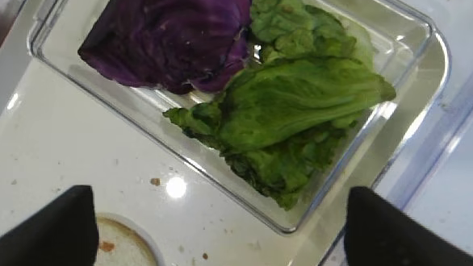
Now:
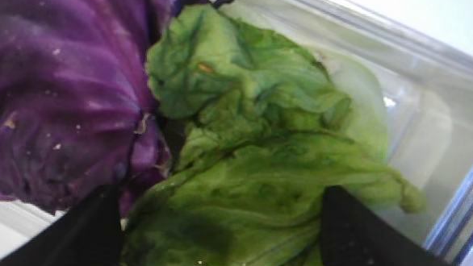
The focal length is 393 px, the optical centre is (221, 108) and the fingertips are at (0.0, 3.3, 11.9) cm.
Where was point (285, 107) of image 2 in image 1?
[326, 38]
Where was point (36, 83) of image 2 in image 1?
[186, 4]
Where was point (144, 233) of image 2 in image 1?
[234, 97]
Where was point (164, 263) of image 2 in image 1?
[240, 117]
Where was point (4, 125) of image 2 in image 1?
[160, 27]
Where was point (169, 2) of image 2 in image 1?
out of view
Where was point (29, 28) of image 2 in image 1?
out of view
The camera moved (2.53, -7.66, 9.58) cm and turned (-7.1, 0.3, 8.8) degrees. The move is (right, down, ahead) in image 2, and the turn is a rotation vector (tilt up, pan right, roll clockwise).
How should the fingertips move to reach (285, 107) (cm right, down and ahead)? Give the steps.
Match in image 1: (326, 38)
Lens distortion: small
Without the rotation = (326, 38) rotated by (7.1, -0.3, -8.8) degrees = (311, -29)
Disparity in y = -29 - 107 = -136 px
Pixels from centre = -29 - 108 = -137 px
Depth = (focal length * move down - pixels from centre * move ahead) / disparity = (393 * (-7.66) - (-137) * 9.58) / (-136) = (-3010.38 - (-1312.46)) / (-136) = -1697.92 / (-136) = 12.5 cm
Right of the camera = (x - centre x) * depth / focal length = (285 - 221) * 12.5 / 393 = 2.0 cm
Down from the camera = (y - centre y) * depth / focal length = (107 - 108) * 12.5 / 393 = 0.0 cm
From the fingertips = (right, down, depth) - fingertips = (2.0, 0.0, 12.5) - (0.0, 3.3, 11.9) = (2.0, -3.3, 0.6) cm
Would closing now pinch that exact spot? no
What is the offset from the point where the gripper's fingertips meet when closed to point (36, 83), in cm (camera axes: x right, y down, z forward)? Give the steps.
Match in image 1: (186, 4)
Lens distortion: small
Without the rotation = (186, 4) rotated by (7.1, -0.3, -8.8) degrees = (162, -43)
Disparity in x = 162 - 36 = 126 px
Pixels from centre = 162 - 221 = -59 px
Depth = (focal length * move right - pixels from centre * move ahead) / disparity = (393 * 2.53 - (-59) * 9.58) / 126 = (994.29 - (-565.22)) / 126 = 1559.51 / 126 = 12.4 cm
Right of the camera = (x - centre x) * depth / focal length = (36 - 221) * 12.4 / 393 = -5.8 cm
Down from the camera = (y - centre y) * depth / focal length = (83 - 108) * 12.4 / 393 = -0.8 cm
From the fingertips = (right, down, depth) - fingertips = (-5.8, -0.8, 12.4) - (0.0, 3.3, 11.9) = (-5.8, -4.1, 0.5) cm
Would closing now pinch that exact spot? no
